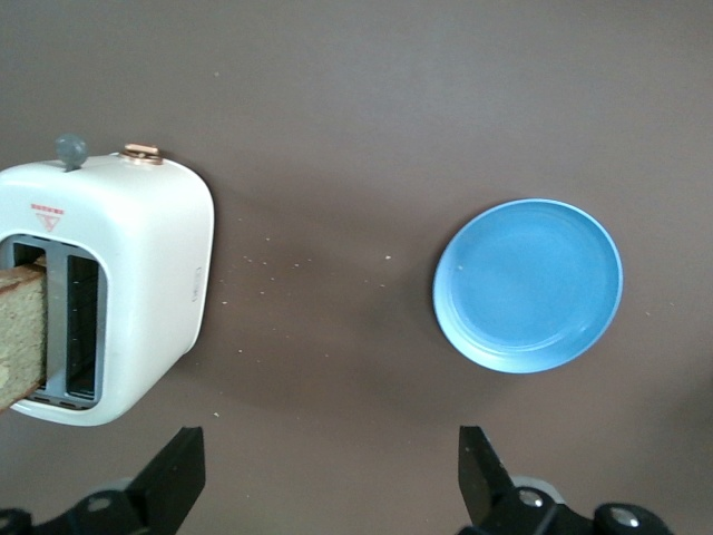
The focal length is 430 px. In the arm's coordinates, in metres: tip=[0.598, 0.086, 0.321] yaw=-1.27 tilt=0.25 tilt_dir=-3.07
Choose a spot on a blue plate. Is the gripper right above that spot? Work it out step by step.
Blue plate: at (526, 285)
Spot straight below the gripper: (367, 230)
Error right in the image ≈ 0.177 m
Error up in the image ≈ -0.061 m
Image right, in the arm's axes = (cos(yaw), sin(yaw)) = (cos(-1.27), sin(-1.27)) = (0.296, -0.955)
Image up, in the arm's axes = (-sin(yaw), cos(yaw)) = (0.955, 0.296)
Move = error right * image right + error up * image up = 0.177 * (0.296, -0.955) + (-0.061) * (0.955, 0.296) = (-0.006, -0.187) m
Goal = tip + move = (0.598, 0.086) + (-0.006, -0.187) = (0.592, -0.101) m
Distance to move = sqrt((-0.006)^2 + (-0.187)^2) = 0.187 m
Lined up (within 0.02 m)? 0.187 >= 0.02, so no
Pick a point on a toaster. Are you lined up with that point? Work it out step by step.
Toaster: at (145, 279)
Spot straight below the gripper: (367, 230)
Error right in the image ≈ -0.173 m
Error up in the image ≈ -0.003 m
Image right, in the arm's axes = (cos(yaw), sin(yaw)) = (cos(-1.27), sin(-1.27)) = (0.296, -0.955)
Image up, in the arm's axes = (-sin(yaw), cos(yaw)) = (0.955, 0.296)
Move = error right * image right + error up * image up = -0.173 * (0.296, -0.955) + (-0.003) * (0.955, 0.296) = (-0.054, 0.164) m
Goal = tip + move = (0.598, 0.086) + (-0.054, 0.164) = (0.544, 0.250) m
Distance to move = sqrt((-0.054)^2 + 0.164^2) = 0.173 m
Lined up (within 0.02 m)? 0.173 >= 0.02, so no
